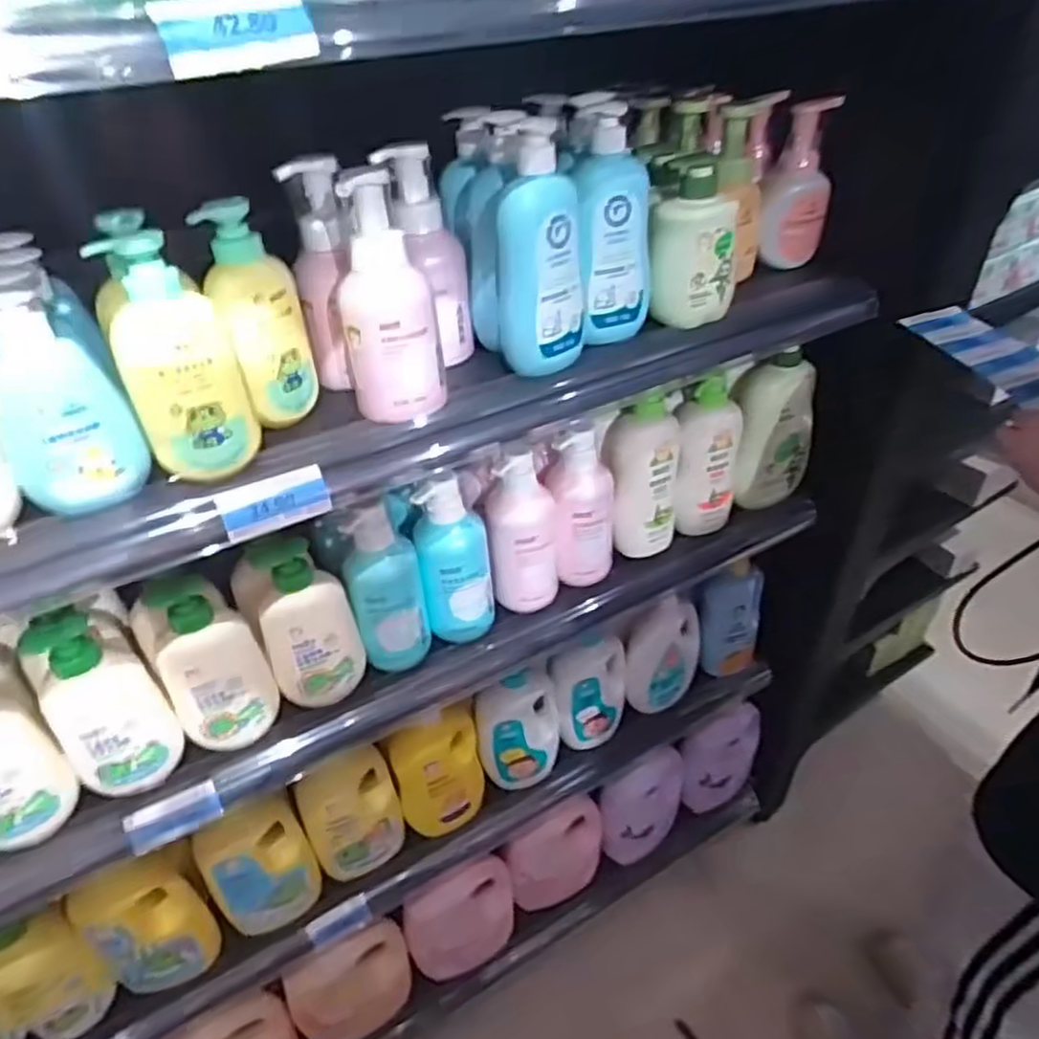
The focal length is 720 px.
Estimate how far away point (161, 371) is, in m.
0.482
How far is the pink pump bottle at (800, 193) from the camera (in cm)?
80.4
